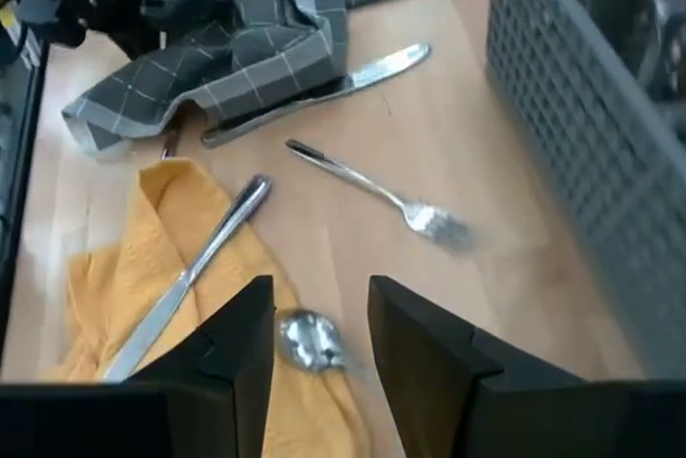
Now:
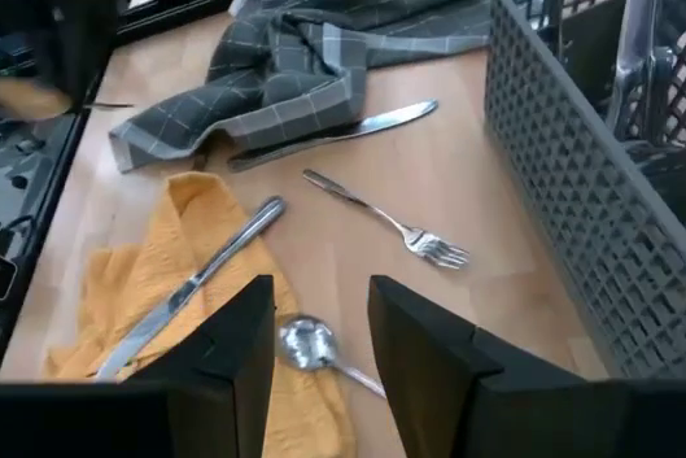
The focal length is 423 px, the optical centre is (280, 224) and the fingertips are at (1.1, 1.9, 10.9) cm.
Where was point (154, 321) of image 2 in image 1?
[147, 331]
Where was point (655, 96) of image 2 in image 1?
out of view
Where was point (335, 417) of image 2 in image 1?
[345, 416]
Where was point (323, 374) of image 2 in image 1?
[328, 372]
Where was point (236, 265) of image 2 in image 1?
[226, 260]
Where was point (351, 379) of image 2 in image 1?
[355, 375]
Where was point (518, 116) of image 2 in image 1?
[525, 62]
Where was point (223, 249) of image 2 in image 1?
[210, 243]
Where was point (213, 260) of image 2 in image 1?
[200, 256]
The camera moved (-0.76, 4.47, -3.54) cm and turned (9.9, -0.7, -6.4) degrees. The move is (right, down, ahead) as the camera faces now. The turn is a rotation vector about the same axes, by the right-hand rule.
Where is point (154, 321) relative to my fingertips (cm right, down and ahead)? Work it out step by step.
In image 1: (147, 331)
Lens distortion: small
Without the rotation = (147, 331) rotated by (-9.9, 0.7, 6.4) degrees = (129, 396)
Shift in y = 396 − 321 = 75 px
Pixels from centre = 396 − 224 = 172 px
Depth = (focal length × move down − pixels from centre × move ahead) / shift = (423 × 4.47 − 172 × (-3.54)) / 75 = (1890.81 − (-608.88)) / 75 = 2499.69 / 75 = 33.3 cm
Right of the camera = (x − centre x) × depth / focal length = (154 − 280) × 33.3 / 423 = -9.9 cm
Down from the camera = (y − centre y) × depth / focal length = (321 − 224) × 33.3 / 423 = 7.6 cm
From the fingertips = (right, down, depth) − fingertips = (-9.9, 7.6, 33.3) − (1.1, 1.9, 10.9) = (-11.0, 5.7, 22.4) cm
Between the fingers? no
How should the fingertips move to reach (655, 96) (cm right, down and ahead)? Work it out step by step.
In image 1: out of view, so can't triangulate
Depth ≈ 23.8 cm
Right of the camera ≈ 21.3 cm
Down from the camera ≈ -7.2 cm
From the fingertips = (right, down, depth) − fingertips = (21.3, -7.2, 23.8) − (1.1, 1.9, 10.9) = (20.2, -9.1, 12.9) cm
Between the fingers? no
